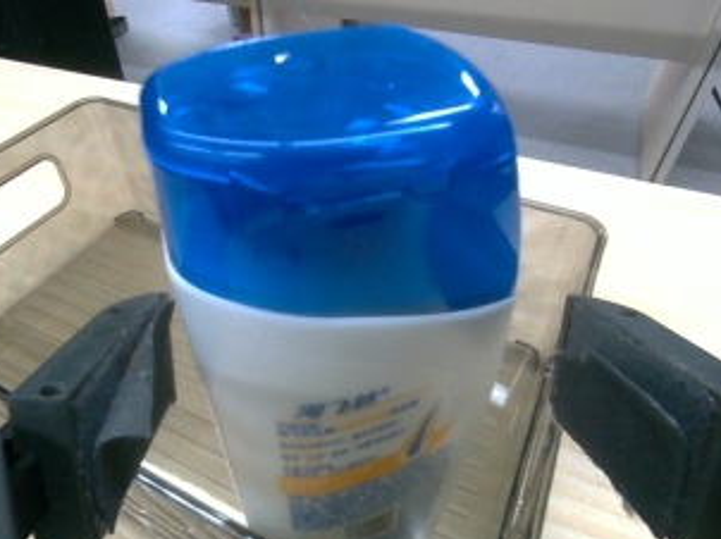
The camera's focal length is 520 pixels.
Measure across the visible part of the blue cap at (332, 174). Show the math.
Actual span: about 4.2 cm
Edges: (158, 191), (515, 158)
Apparent span = sqrt((515 - 158)^2 + (191 - 158)^2) = 359 px
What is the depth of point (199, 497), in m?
0.200
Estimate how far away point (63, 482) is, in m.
0.066
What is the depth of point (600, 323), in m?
0.085
